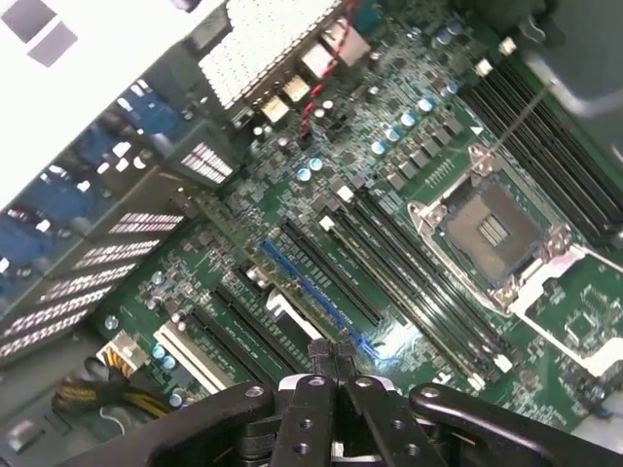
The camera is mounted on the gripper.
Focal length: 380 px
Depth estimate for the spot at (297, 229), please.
23.8 cm
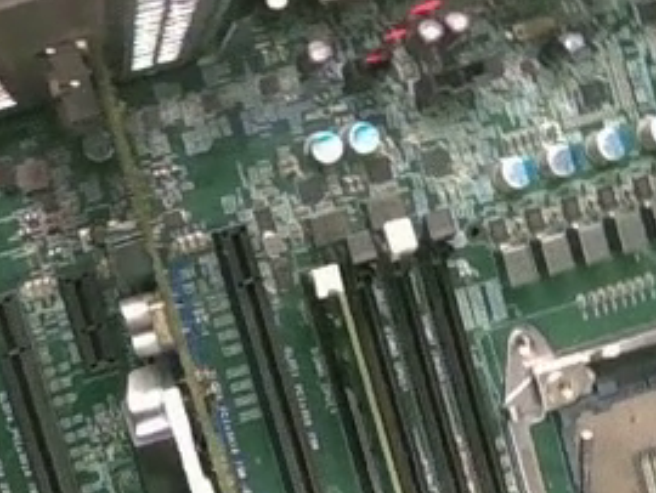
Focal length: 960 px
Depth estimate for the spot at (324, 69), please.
25.3 cm
